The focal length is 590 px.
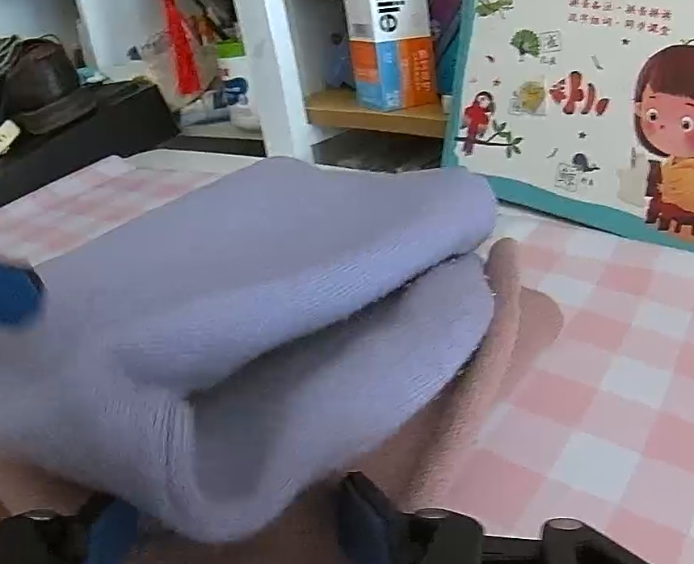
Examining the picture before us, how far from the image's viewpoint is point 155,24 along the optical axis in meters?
0.837

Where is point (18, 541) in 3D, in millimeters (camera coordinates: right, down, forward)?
(-46, 37, 71)

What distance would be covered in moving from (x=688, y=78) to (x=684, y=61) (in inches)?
0.40

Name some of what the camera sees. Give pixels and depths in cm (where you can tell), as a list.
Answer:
- large picture book (634,25): 30.6 cm
- lavender garment (254,292)
- pink garment (521,324)

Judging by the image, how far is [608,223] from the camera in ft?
1.088

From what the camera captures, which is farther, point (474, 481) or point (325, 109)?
point (325, 109)

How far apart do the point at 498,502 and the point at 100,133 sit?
1.937 feet

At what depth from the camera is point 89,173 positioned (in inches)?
22.70

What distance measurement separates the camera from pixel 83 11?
0.747 metres

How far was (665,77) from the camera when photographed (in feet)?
0.978

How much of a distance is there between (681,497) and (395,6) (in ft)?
1.297

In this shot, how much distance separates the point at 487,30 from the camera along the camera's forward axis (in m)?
0.376

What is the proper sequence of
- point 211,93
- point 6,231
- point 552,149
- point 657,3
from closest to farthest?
point 657,3
point 552,149
point 6,231
point 211,93

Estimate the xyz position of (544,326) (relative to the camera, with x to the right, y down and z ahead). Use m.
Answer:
(0.089, 0.018, 0.259)

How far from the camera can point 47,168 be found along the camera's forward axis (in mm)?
574

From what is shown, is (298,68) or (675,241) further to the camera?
(298,68)

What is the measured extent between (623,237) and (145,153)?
51.5cm

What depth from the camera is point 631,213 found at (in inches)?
12.67
